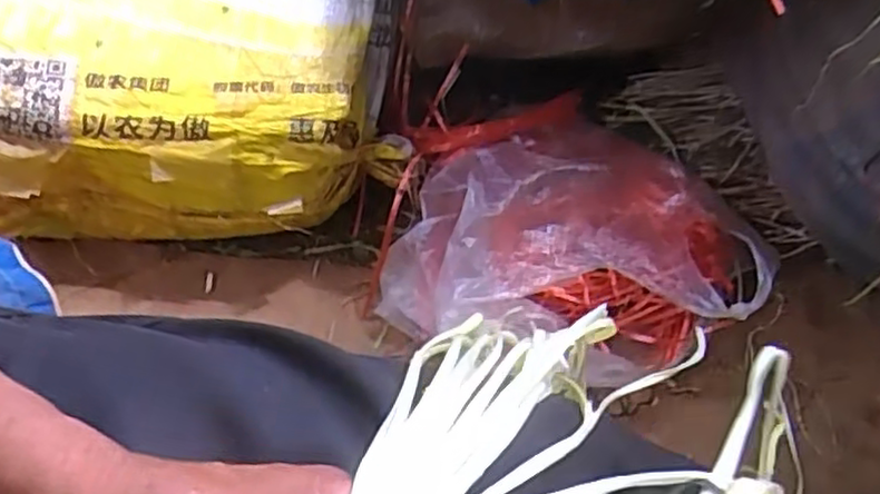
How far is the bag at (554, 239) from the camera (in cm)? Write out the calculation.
Opposite edges: (461, 149), (737, 319)
Actual size ≈ 32.1 cm
Size in pixels = √((737 − 461)² + (319 − 149)²) = 324 px
Focal length ≈ 770 px
Depth = focal length × actual size ÷ size in pixels = 770 × 32.1 ÷ 324 = 76.3 cm
